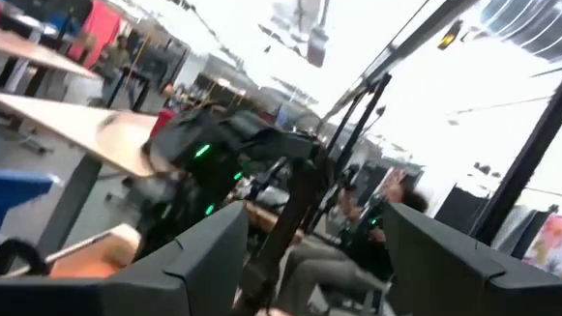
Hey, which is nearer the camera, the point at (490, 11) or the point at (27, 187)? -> the point at (27, 187)
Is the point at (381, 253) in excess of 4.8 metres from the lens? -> no
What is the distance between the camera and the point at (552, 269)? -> approx. 2.04 metres
